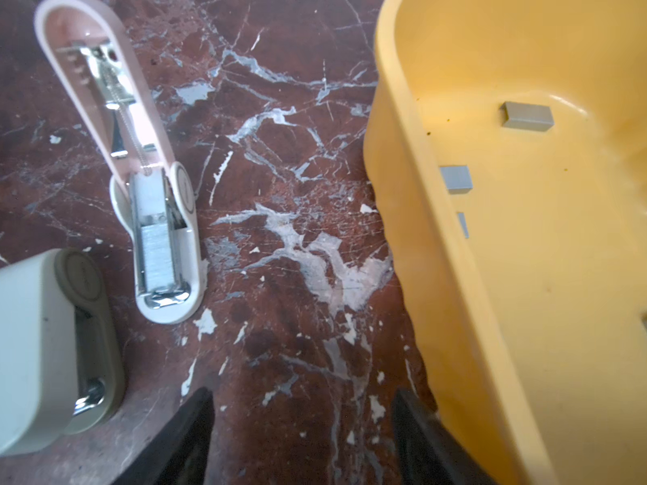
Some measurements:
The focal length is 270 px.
Has the pink stapler at pixel x=156, y=201 got more than 2 inches of space between it and the camera? (Y/N) -> Y
Which is the closer of the two, the yellow tray at pixel x=446, y=314 or pixel x=594, y=437? -> the yellow tray at pixel x=446, y=314
Tell me how far into the scene the closed beige stapler at pixel x=27, y=348 sits, measured from the camera. -> 3 inches
Between the yellow tray at pixel x=446, y=314 and the closed beige stapler at pixel x=27, y=348, how far is it? -> 5 inches
